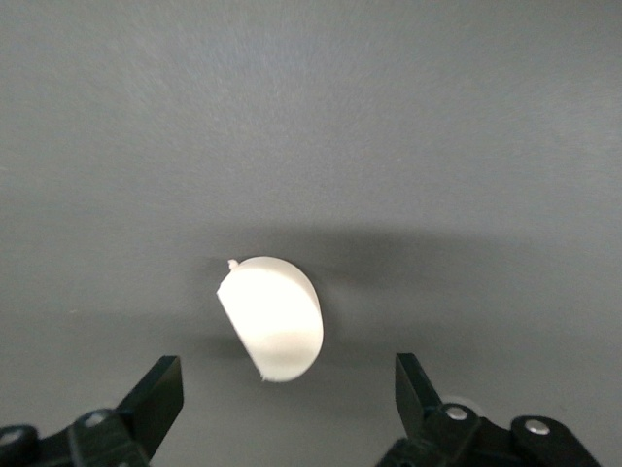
**Question:** Please determine how far apart the bun seen at (276, 317) and the spot at pixel (605, 29) are. Give it in inches. Answer in JSON.
**Answer:** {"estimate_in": 8.9}

**Question:** How far does the camera sit from the bun seen at (276, 317) in inches? Answer in JSON.
**Answer:** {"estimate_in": 7.6}

**Question:** Estimate how far from the lens the spot at pixel (474, 205) is. Give it in inches. Answer in JSON.
**Answer:** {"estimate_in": 8.3}

**Question:** Depth difference? the spot at pixel (335, 399) vs. the spot at pixel (123, 151). Give it in inches. Answer in JSON.
**Answer:** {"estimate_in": 1.3}

